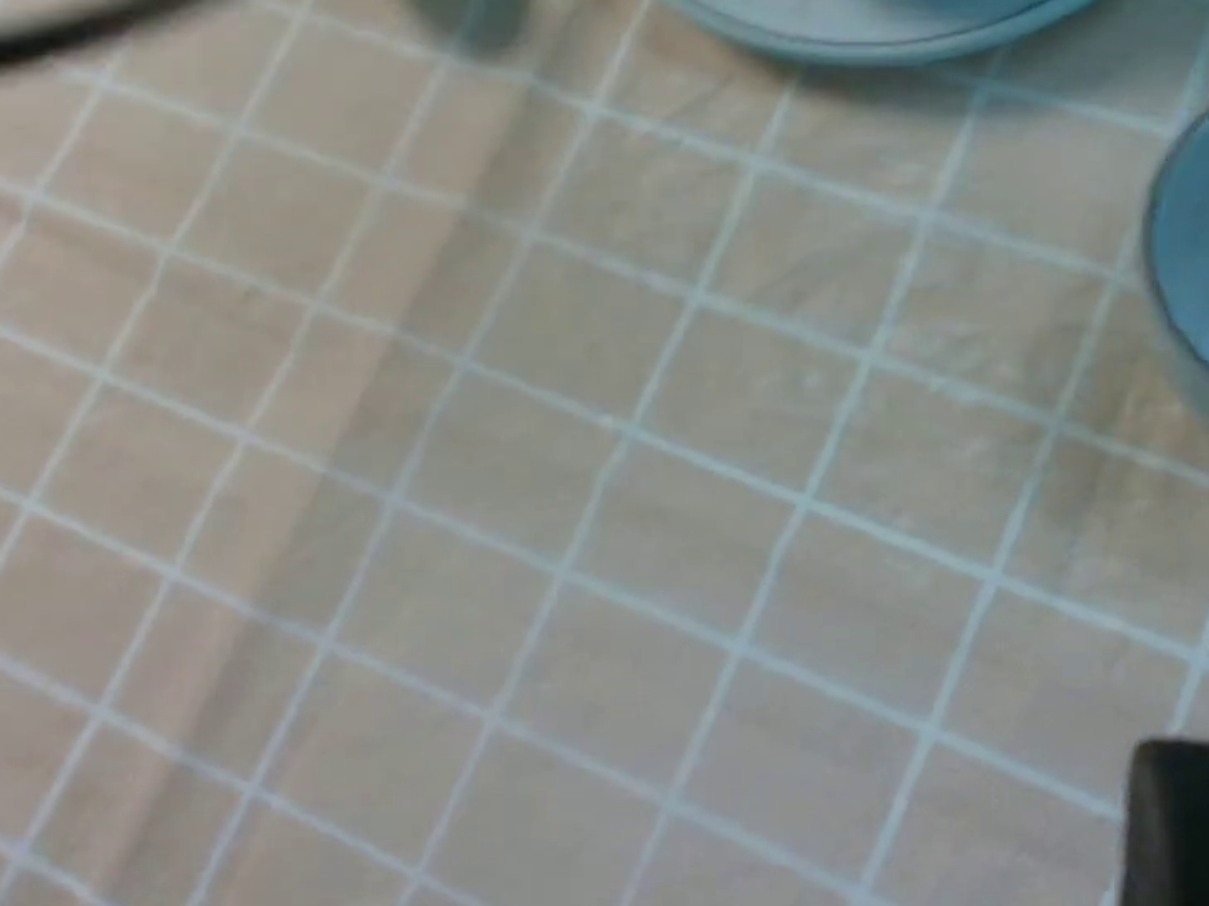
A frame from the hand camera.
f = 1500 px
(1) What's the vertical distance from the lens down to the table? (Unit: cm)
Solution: 33.8 cm.
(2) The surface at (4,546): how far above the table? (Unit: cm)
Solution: 0.0 cm.
